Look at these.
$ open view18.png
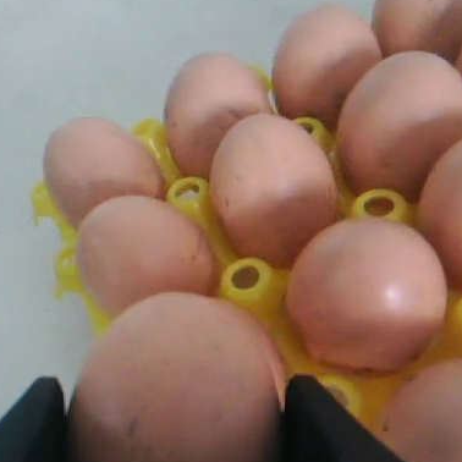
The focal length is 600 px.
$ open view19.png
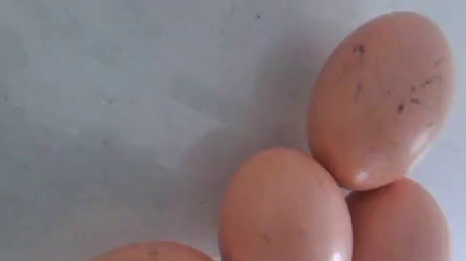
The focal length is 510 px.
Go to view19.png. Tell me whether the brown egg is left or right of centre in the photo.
right
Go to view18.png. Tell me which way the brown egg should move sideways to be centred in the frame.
left
